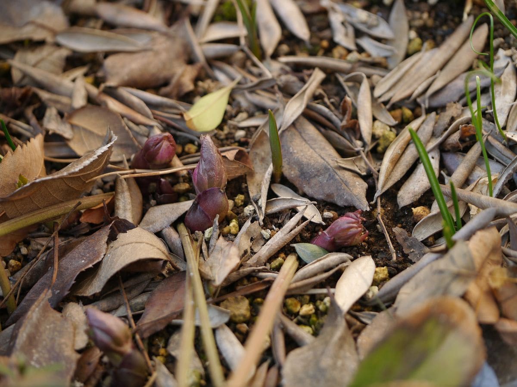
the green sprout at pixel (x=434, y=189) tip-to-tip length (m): 0.05
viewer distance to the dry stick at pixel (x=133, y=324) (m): 0.27
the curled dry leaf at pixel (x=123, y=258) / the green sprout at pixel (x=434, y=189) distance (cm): 13
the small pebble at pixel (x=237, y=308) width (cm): 1
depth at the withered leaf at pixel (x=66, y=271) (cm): 28
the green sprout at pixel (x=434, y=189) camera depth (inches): 11
